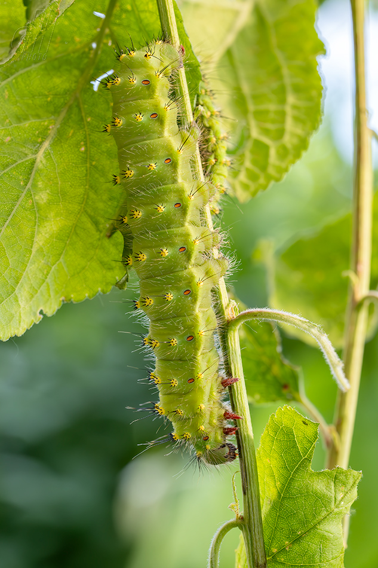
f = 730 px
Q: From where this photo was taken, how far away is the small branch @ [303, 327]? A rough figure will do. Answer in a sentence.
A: Relative to the camera, the small branch @ [303, 327] sits at a depth of 11 cm.
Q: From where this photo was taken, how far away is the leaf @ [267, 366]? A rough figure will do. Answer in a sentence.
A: Relative to the camera, the leaf @ [267, 366] sits at a depth of 15 cm.
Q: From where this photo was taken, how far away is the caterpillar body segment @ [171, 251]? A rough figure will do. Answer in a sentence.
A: Relative to the camera, the caterpillar body segment @ [171, 251] sits at a depth of 12 cm.
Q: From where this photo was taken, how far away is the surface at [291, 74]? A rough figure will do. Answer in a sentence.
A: Relative to the camera, the surface at [291, 74] sits at a depth of 16 cm.
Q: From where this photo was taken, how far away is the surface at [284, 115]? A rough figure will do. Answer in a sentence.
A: Relative to the camera, the surface at [284, 115] sits at a depth of 16 cm.
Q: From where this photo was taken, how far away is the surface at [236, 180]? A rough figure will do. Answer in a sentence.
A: Relative to the camera, the surface at [236, 180] sits at a depth of 16 cm.
